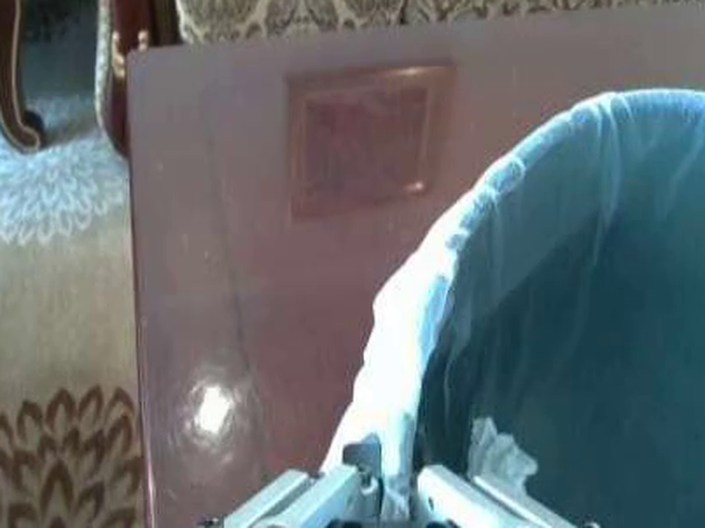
The estimated depth of pixel (184, 387) from the camera is 55.0 centimetres.
When pixel (128, 313) and pixel (219, 261) are compared by distance to the camera, the closer is pixel (219, 261).
Between pixel (394, 236) and pixel (95, 416), the one more in the foreground is pixel (394, 236).
Pixel (62, 56) appears at a camera distance of 166.8 centimetres.
